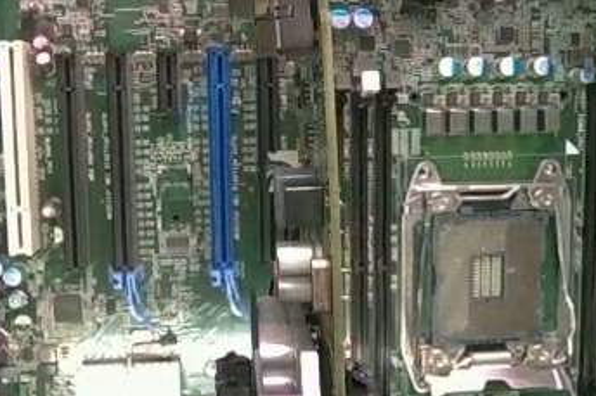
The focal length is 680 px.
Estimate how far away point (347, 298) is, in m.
0.30
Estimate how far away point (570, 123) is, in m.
0.30
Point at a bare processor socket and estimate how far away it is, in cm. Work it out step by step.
Position in the image: (491, 270)
Edge pixels: (484, 185), (487, 368)
Size in the image = √((487 - 484)² + (368 - 185)²) = 183 px
Actual size ≈ 8.0 cm
Depth = focal length × actual size / size in the image = 680 × 8.0 / 183 = 29.7 cm
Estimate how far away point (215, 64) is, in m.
0.28
